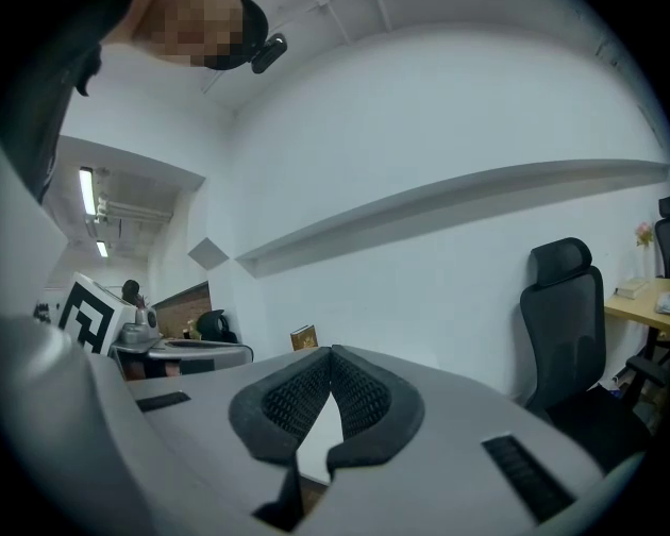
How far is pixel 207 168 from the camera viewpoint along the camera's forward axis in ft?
3.000

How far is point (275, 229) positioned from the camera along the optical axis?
0.789 meters

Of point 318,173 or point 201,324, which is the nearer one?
point 318,173

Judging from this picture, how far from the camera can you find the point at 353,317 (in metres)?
0.774

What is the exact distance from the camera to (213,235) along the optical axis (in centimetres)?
84.6

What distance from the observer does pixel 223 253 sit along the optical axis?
0.900 m

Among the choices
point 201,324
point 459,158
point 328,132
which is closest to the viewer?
point 459,158

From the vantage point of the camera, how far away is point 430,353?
61.6 cm

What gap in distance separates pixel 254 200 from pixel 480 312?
1301 mm

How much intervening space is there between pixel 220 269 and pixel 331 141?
3.420 feet

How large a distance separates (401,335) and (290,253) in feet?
2.436

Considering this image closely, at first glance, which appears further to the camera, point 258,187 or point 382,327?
point 258,187

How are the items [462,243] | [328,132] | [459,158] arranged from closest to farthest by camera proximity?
[459,158] < [462,243] < [328,132]

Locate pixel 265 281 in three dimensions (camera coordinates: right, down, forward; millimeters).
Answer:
(-469, 90, 1030)

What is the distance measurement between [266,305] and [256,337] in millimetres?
221

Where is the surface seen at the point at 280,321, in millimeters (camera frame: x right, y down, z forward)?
(-351, 345, 974)

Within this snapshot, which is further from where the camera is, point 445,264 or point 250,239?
point 250,239

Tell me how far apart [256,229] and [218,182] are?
1.818 feet

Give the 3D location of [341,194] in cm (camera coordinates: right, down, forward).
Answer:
(2.9, -31.1, 63.8)

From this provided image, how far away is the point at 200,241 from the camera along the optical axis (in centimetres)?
84.6

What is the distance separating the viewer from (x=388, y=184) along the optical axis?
0.559m

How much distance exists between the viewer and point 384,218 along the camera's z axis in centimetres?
71.7

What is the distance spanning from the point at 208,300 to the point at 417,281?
6.166 ft
